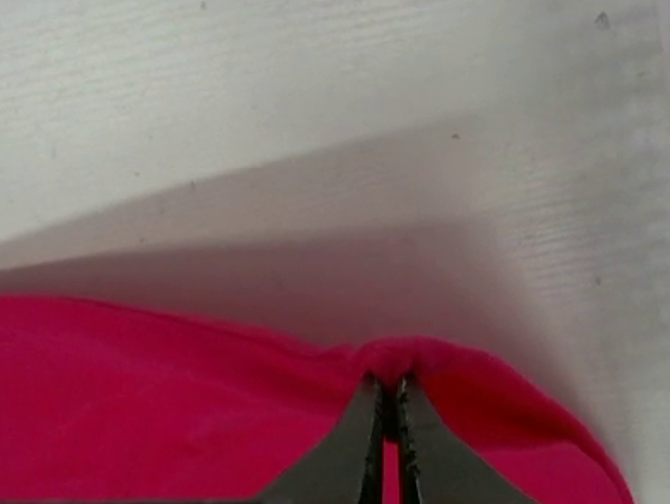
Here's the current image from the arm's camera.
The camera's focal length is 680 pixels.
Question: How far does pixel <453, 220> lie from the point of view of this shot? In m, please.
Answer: 0.227 metres.

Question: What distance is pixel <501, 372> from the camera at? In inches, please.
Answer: 9.4 inches.

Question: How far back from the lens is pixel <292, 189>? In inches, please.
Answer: 9.1 inches.

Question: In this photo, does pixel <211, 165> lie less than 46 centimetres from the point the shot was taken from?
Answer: Yes.

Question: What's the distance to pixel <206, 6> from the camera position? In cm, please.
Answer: 21.4 centimetres.

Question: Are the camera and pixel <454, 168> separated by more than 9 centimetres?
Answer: Yes.

